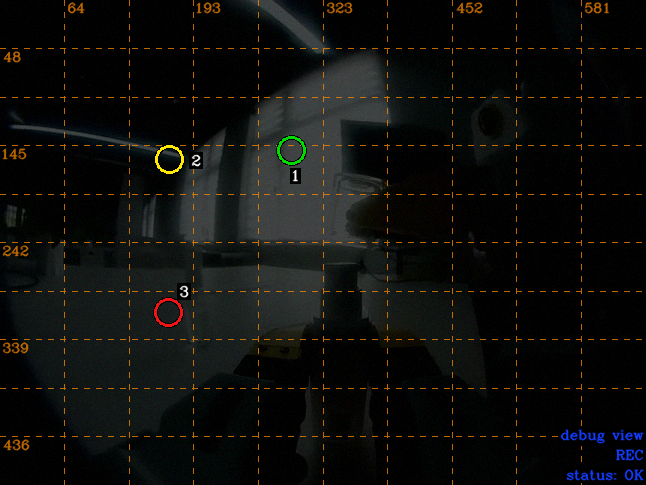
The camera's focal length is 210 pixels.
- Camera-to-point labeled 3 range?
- 0.286 m
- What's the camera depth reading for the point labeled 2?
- 3.462 m
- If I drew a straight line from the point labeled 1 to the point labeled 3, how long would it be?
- 1.931 m
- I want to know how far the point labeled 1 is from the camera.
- 1.962 m
